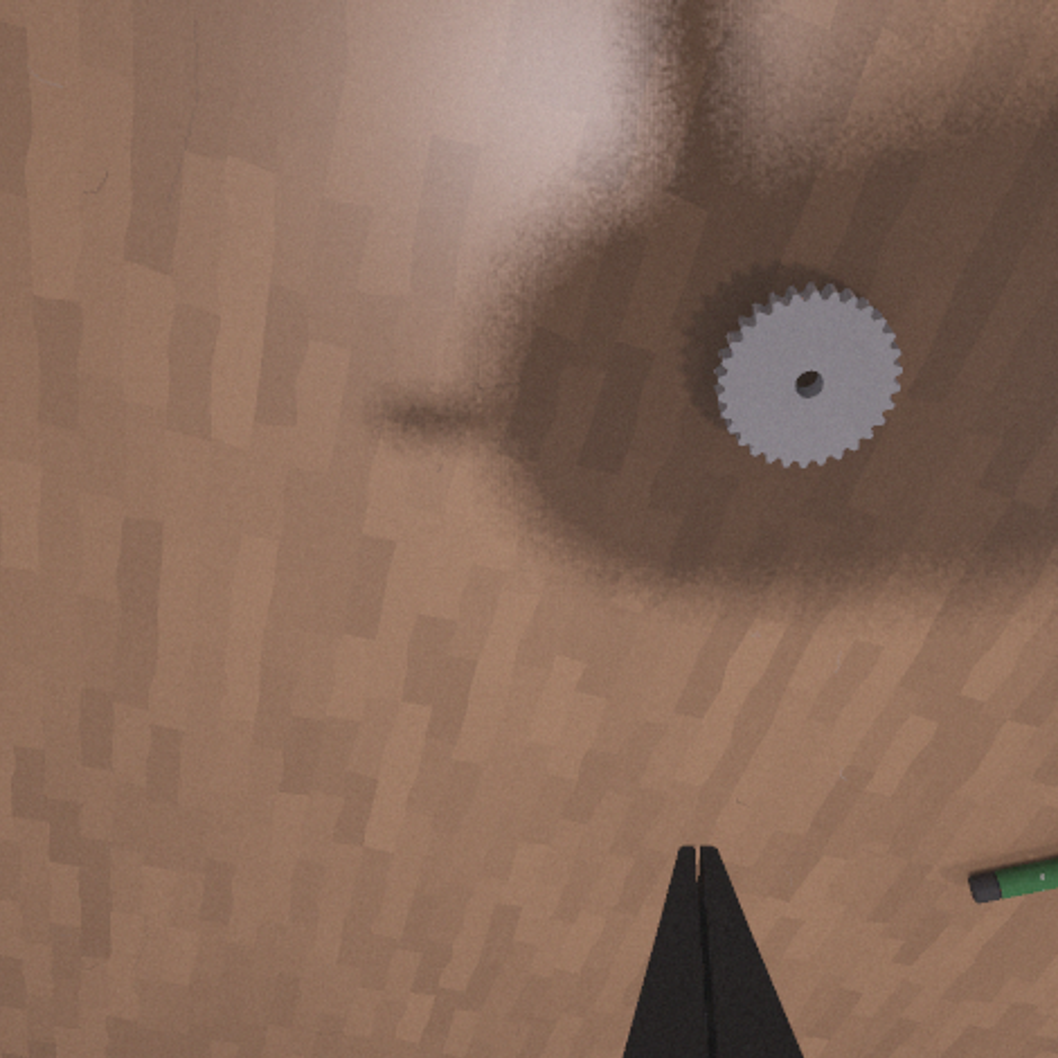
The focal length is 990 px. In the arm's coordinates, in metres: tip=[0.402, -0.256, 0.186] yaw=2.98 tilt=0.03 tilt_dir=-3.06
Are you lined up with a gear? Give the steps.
Gear: at (793, 350)
Where the gripper would land: (649, 432)
Offset right in the picture ≈ 0.036 m
Offset up in the picture ≈ 0.026 m
Picture right, in the arm's axes = (cos(yaw), sin(yaw)) = (cos(2.98), sin(2.98)) = (-0.987, 0.161)
Picture up, in the arm's axes = (-sin(yaw), cos(yaw)) = (-0.161, -0.987)
Move = offset right × picture right + offset up × picture up = 0.036 × (-0.987, 0.161) + 0.026 × (-0.161, -0.987) = (-0.040, -0.020) m
Goal = tip + move = (0.402, -0.256) + (-0.040, -0.020) = (0.362, -0.276) m
Distance to move = √((-0.040)² + (-0.020)²) = 0.045 m
Lined up (within 0.02 m)? 0.045 ≥ 0.02, so no
